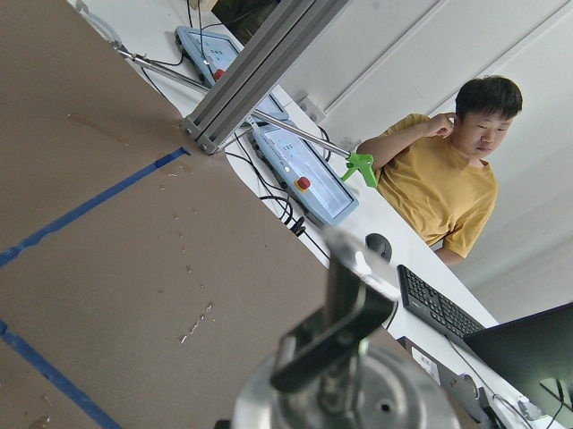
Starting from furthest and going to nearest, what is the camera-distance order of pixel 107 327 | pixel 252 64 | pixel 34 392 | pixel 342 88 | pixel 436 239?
pixel 342 88
pixel 436 239
pixel 252 64
pixel 107 327
pixel 34 392

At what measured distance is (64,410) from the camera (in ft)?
1.057

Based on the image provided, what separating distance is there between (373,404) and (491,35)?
2.434 meters

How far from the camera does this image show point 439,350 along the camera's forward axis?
101.1 cm

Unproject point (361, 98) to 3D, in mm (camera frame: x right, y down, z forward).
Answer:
(437, -680, 2456)

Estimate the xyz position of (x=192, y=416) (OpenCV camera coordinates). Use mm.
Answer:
(-90, 192, 391)

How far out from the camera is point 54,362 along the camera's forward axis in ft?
1.104

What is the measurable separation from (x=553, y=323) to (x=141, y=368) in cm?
69.1

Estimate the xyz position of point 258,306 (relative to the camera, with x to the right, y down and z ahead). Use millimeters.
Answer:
(-38, 120, 533)

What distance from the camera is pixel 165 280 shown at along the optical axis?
458 millimetres

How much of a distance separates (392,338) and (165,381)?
43.0cm

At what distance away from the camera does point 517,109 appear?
1.322 meters

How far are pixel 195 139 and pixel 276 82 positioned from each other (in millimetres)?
159

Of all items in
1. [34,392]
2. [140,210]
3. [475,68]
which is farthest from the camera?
[475,68]

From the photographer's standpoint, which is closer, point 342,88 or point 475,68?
point 475,68

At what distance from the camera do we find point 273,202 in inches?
33.97

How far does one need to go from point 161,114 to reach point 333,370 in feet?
1.749

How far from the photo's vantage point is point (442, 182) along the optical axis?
1.499 meters

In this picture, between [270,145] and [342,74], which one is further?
[342,74]

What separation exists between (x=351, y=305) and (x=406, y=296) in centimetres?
92.7

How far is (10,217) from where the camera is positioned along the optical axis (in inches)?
14.94

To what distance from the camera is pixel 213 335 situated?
46.0cm

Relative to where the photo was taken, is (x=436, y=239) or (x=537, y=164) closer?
(x=436, y=239)
